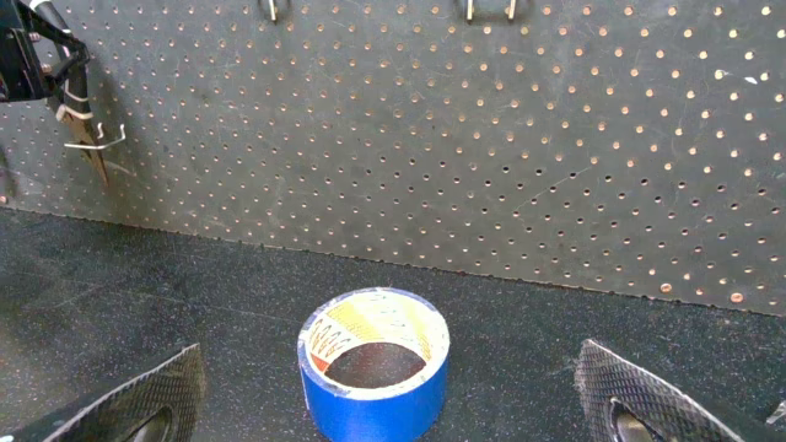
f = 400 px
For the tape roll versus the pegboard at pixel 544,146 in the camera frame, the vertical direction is down.
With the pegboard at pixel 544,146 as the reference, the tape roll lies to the left in the picture.
